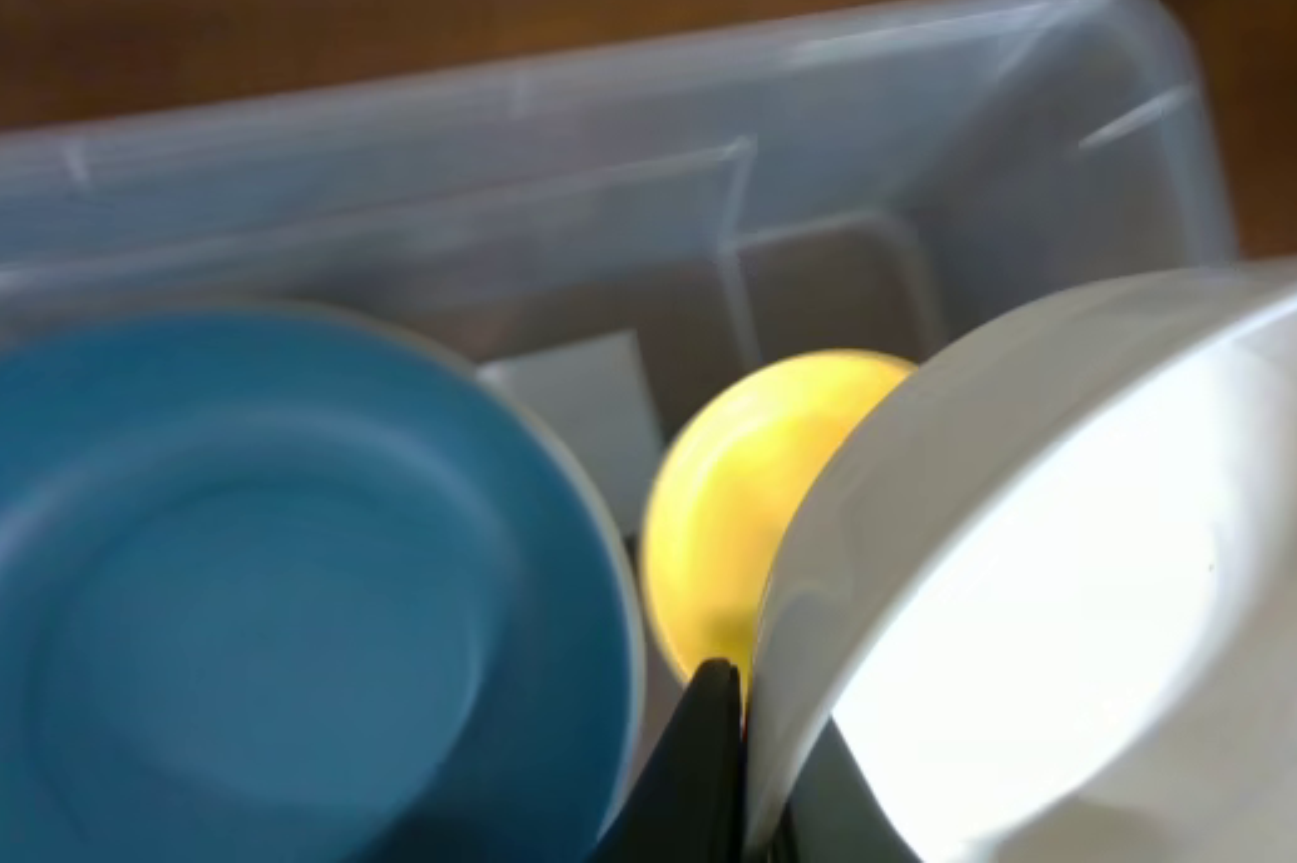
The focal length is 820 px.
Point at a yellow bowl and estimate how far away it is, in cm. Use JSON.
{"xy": [761, 440], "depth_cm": 26.2}
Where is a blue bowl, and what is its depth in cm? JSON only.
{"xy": [297, 623], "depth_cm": 24.9}
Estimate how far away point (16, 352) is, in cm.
18.9
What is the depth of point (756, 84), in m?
0.183
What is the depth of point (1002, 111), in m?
0.231
